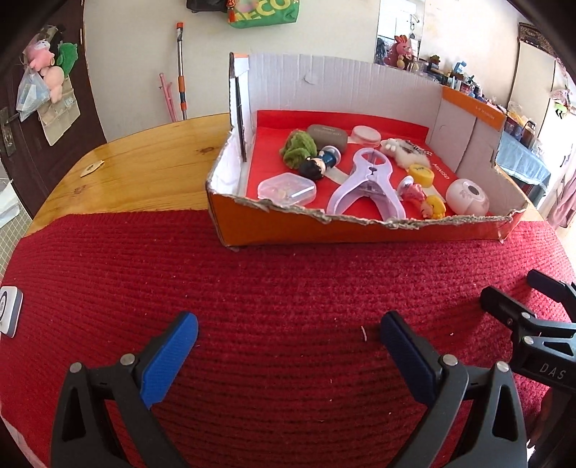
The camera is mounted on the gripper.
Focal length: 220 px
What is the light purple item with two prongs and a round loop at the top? A small plastic tool, possibly tongs
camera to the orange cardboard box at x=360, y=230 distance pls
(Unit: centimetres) 11.1
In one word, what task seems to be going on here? Sorting
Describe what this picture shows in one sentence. Black gripper fingers with blue pads reach over a red cloth on a wooden table, where an open cardboard box holds an assortment of small items.
